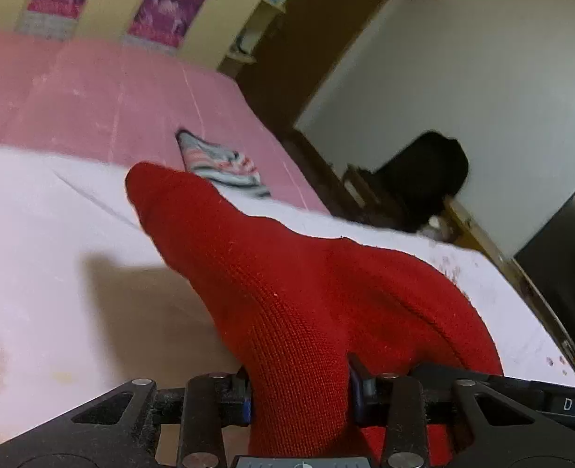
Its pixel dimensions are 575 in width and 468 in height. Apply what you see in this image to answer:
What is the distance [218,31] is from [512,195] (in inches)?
89.23

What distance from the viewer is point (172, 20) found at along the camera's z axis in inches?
76.16

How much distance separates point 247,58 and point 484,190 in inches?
82.34

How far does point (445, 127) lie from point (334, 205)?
3.503 ft

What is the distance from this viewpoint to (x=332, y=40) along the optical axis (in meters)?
3.033

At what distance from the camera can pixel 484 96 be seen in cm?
217.9

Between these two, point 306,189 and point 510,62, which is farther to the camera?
point 510,62

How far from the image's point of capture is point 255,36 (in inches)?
106.37

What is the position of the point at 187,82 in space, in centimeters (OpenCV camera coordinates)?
(-44.4, -68.7, 144.0)

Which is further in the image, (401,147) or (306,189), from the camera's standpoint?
(401,147)

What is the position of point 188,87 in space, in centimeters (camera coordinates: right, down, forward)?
(-42.3, -63.5, 138.9)

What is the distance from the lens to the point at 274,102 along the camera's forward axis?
3350 mm

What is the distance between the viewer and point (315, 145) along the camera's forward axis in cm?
356.8

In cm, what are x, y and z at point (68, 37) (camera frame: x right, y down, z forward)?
(-135.5, -127.6, 164.2)

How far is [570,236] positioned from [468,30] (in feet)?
6.063

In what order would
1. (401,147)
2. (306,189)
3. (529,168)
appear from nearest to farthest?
(306,189), (529,168), (401,147)

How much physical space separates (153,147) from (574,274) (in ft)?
6.468

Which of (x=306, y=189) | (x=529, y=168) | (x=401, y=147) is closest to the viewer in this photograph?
(x=306, y=189)

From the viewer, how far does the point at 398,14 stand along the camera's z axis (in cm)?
279.5

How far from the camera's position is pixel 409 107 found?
2.705m

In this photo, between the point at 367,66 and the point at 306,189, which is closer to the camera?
the point at 306,189

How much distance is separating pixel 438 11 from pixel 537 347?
3011mm

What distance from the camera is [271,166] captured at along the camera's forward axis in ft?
3.892
